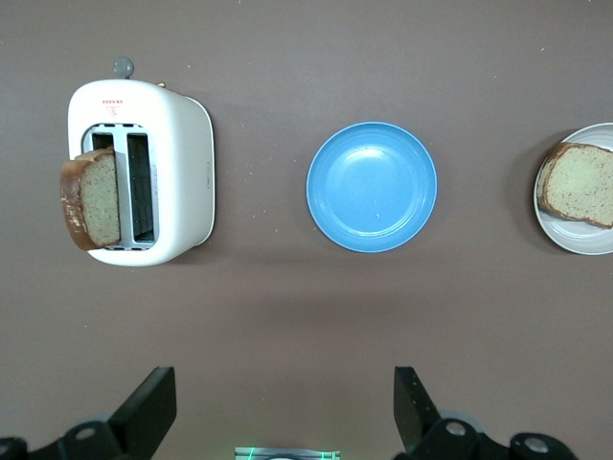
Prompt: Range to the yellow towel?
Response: Yellow towel not found

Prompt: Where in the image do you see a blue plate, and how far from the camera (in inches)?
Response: (371, 187), 23.0 in

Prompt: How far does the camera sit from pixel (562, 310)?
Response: 24.2 in

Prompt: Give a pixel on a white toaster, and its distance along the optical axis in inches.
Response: (183, 172), 18.0 in

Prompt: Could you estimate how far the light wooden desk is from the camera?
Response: Not in view

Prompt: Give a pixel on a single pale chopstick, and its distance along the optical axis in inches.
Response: Not found

